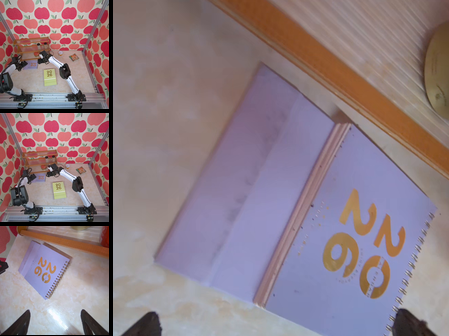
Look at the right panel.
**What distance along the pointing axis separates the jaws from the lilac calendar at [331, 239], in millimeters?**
85 millimeters.

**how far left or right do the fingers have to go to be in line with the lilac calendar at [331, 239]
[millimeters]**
47 millimeters to the right.

